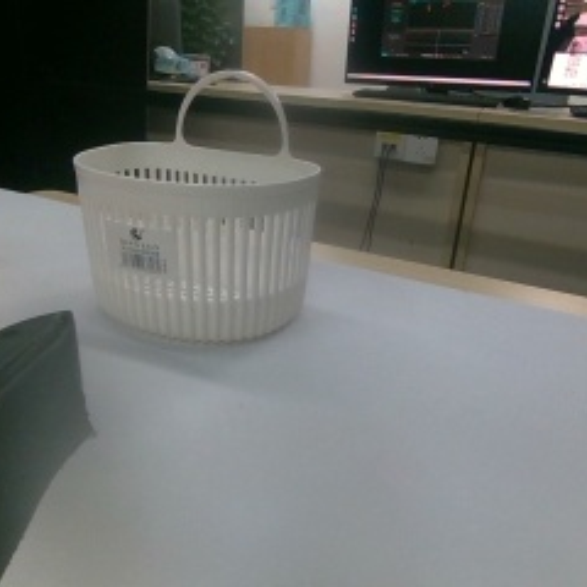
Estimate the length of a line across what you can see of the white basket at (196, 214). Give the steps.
True size ≈ 14.2 cm
Edges: (87, 228), (316, 192)
Size in the image = √((316 − 87)² + (228 − 192)²) = 232 px
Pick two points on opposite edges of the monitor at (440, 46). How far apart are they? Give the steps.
True size ≈ 59.5 cm
Edges: (348, 46), (541, 46)
Size in the image = 541 − 348 = 193 px
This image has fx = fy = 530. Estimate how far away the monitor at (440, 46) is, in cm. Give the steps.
Depth = focal length × true size ÷ size in the image = 530 × 59.5 ÷ 193 = 163.4 cm
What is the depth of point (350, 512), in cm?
21.2
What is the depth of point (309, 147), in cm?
155.6
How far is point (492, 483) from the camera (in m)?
0.23
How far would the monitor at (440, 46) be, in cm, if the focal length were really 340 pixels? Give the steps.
Depth = focal length × true size ÷ size in the image = 340 × 59.5 ÷ 193 = 104.8 cm
